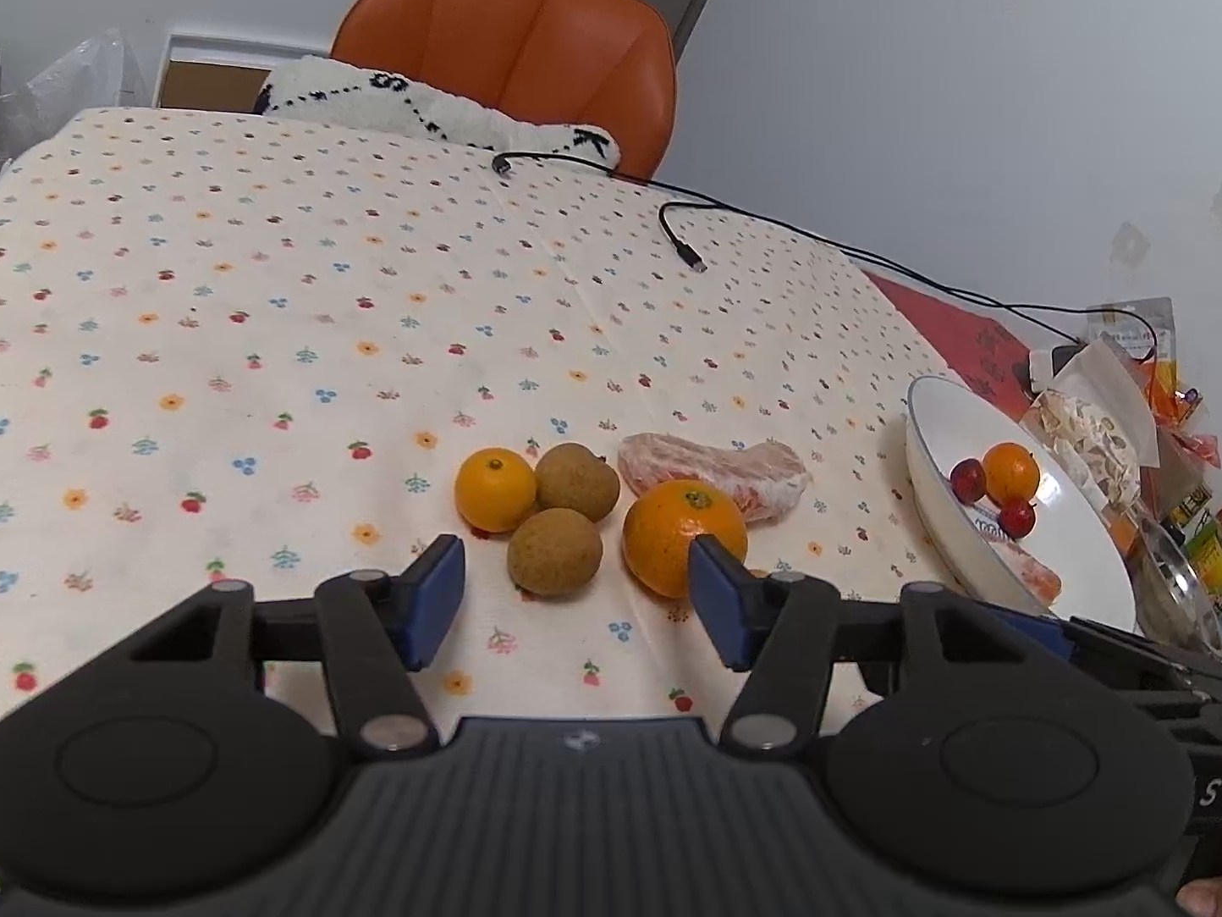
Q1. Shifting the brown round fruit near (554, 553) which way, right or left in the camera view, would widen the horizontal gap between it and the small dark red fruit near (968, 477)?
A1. left

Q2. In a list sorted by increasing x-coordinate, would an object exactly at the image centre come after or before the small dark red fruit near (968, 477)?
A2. before

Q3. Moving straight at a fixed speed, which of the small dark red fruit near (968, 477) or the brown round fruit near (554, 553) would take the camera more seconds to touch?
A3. the small dark red fruit

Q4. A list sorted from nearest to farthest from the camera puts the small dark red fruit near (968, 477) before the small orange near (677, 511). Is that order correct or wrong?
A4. wrong

